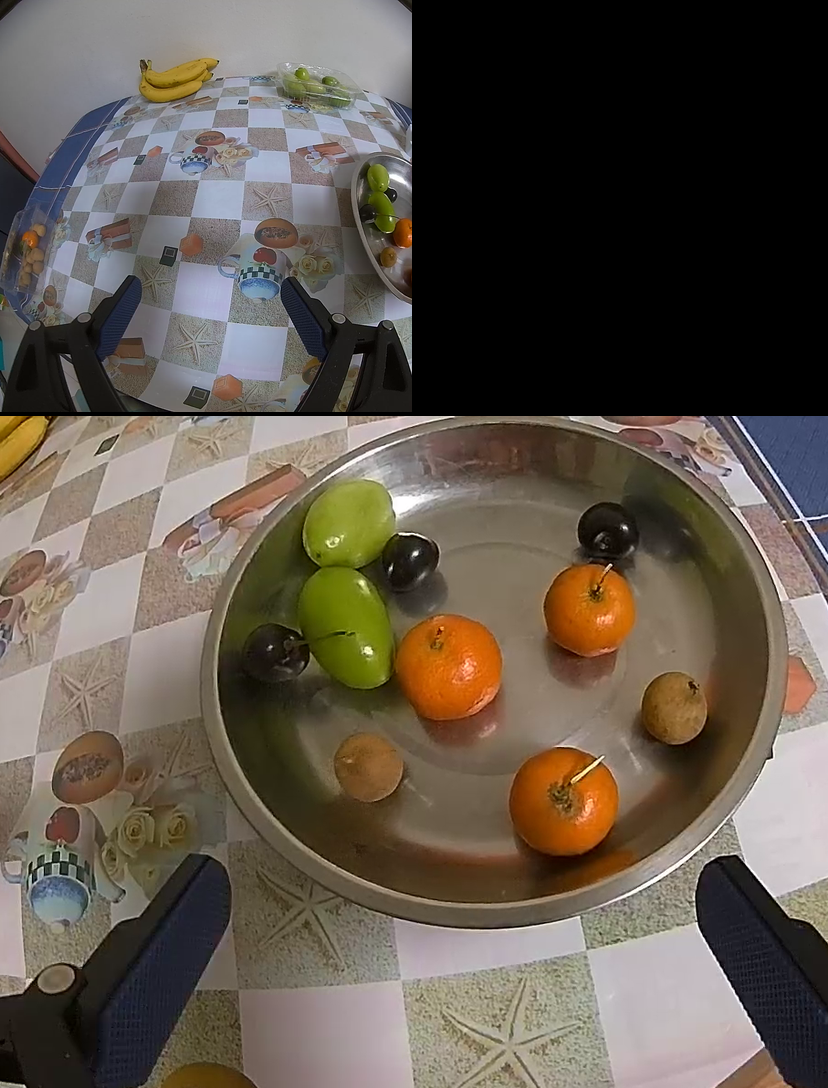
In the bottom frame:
Input: Who's closer to the camera, the brown longan at pixel (369, 768) or the spot at (786, 1012)?
Output: The spot at (786, 1012)
Input: From the camera, how far is the dark plum at pixel (276, 653)? Measure in cm.
Output: 21.7 cm
Input: Which sits closer to the camera, the steel bowl at pixel (690, 841) or the spot at (420, 746), in this frame?
Output: The steel bowl at pixel (690, 841)
Input: Distance from camera to the spot at (63, 736): does it exceed 10 cm? (Y/N)
Output: Y
Input: How far back from the lens is the spot at (365, 889)? Measure in cm.
Output: 17.3 cm
Input: the spot at (195, 742) or the spot at (355, 854) nearer to camera
Output: The spot at (355, 854)
